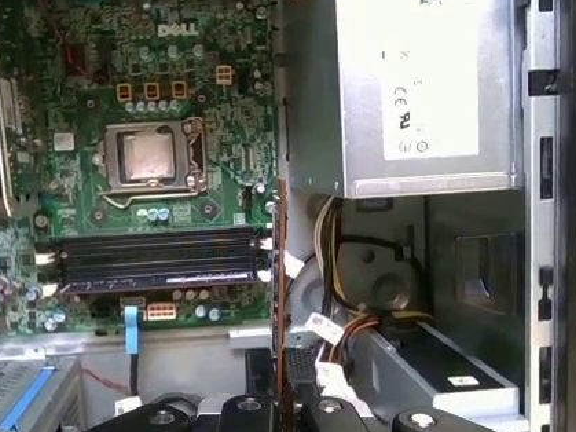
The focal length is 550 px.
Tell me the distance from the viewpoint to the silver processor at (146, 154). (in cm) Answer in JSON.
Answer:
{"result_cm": 35.9}
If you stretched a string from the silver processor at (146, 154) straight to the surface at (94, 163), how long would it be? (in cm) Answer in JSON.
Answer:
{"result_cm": 3.6}
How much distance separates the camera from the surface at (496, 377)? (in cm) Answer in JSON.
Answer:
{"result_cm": 27.3}
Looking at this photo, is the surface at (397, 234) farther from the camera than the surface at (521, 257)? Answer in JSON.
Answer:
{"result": true}
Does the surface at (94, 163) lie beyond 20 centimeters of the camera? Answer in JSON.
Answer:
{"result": true}
